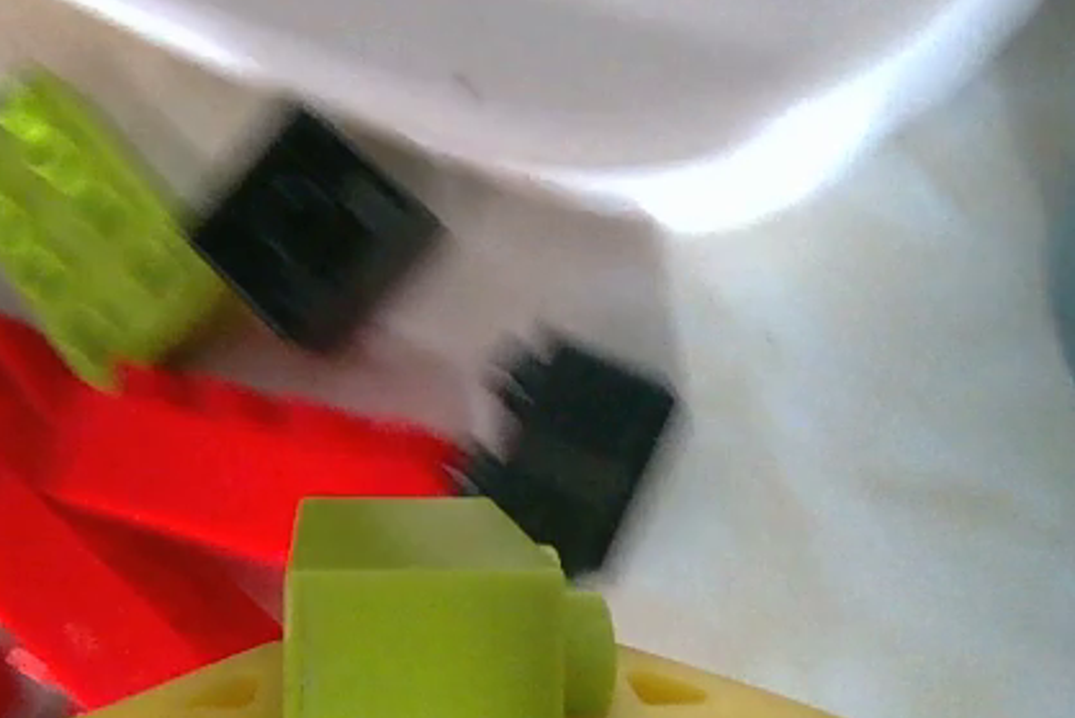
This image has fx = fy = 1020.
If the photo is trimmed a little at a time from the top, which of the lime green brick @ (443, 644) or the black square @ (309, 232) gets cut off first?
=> The black square
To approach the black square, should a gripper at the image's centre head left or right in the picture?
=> Left
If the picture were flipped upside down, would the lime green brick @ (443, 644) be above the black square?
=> Yes
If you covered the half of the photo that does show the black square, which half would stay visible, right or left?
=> Right
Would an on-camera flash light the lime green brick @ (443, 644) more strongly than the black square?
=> Yes
